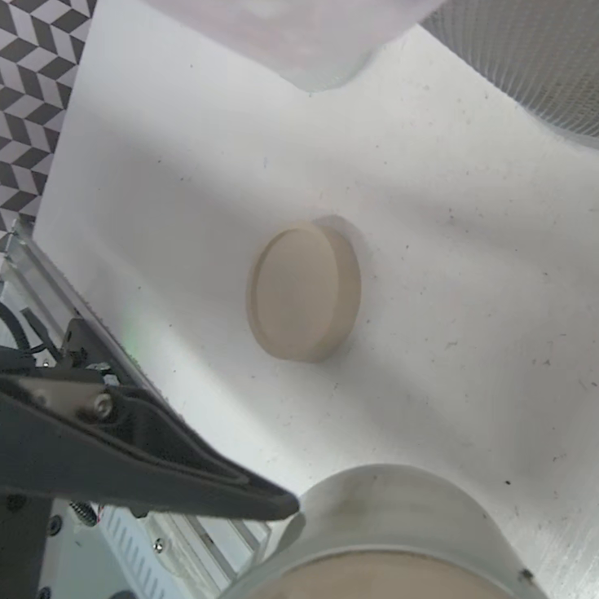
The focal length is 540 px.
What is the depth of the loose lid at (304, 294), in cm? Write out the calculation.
Real size: about 7.9 cm
Edges: (304, 222), (304, 363)
Apparent size = 363 - 222 = 141 px
Depth = focal length * real size / apparent size = 540 * 7.9 / 141 = 30.3 cm
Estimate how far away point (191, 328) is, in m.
0.40
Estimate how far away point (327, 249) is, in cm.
31.7
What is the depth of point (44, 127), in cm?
61.8
